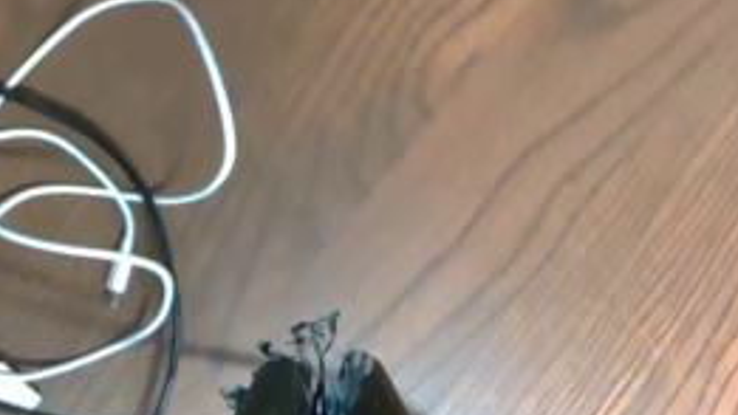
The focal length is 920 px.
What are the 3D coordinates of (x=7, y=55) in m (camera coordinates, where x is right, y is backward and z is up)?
(-0.171, -0.418, 0.072)

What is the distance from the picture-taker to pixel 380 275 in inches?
18.43

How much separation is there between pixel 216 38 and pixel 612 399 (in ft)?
0.918

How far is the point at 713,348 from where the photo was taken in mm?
520

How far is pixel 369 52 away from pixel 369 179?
0.065 meters

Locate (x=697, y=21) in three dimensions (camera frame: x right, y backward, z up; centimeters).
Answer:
(18.1, -51.4, 10.4)

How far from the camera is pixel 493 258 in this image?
48.4 cm

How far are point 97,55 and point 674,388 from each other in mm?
348

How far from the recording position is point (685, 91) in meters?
0.513

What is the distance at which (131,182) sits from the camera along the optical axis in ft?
1.425

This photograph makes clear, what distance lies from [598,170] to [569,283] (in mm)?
62

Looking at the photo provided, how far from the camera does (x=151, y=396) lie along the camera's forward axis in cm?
43.9

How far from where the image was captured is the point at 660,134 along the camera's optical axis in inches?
20.03

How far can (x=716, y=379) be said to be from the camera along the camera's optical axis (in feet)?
1.708

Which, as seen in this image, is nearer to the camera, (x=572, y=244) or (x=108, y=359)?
(x=108, y=359)

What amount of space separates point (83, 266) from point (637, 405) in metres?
0.297

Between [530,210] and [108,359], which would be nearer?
[108,359]

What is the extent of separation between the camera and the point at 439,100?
1.558ft

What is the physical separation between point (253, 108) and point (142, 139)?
0.183ft

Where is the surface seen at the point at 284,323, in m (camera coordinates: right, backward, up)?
(-0.042, -0.455, -0.056)
